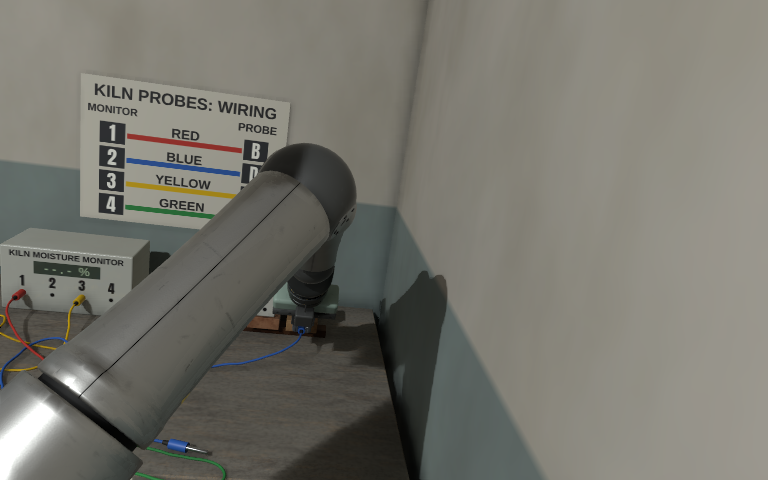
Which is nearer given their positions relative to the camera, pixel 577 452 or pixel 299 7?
pixel 577 452

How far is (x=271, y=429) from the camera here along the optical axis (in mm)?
873

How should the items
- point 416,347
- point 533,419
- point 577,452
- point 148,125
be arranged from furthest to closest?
point 148,125
point 416,347
point 533,419
point 577,452

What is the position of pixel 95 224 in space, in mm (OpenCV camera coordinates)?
(-627, -34, 1261)

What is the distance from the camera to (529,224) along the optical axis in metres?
0.54

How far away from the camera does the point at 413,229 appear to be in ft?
3.58

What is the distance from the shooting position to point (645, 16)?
38.0 cm

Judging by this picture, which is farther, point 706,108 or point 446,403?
point 446,403

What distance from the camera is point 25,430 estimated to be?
0.35 meters

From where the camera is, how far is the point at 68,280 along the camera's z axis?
111.5 centimetres

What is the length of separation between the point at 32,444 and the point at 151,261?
3.288ft

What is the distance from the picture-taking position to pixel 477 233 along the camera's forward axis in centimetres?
69.2

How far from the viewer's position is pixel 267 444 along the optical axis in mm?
837

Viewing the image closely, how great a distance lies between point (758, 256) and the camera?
26.5 centimetres

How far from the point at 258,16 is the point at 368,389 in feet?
2.52

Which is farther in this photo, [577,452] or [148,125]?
[148,125]

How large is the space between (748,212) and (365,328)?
1.04m

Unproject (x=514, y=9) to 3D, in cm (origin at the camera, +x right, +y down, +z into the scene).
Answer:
(14.6, -25.7, 64.7)

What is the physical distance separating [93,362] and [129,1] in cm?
99.1

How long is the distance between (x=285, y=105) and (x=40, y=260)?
56.3 cm

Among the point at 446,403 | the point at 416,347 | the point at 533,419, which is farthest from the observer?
the point at 416,347

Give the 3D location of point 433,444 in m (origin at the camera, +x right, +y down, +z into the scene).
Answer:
(0.067, 0.276, 0.783)

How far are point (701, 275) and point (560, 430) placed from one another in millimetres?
184
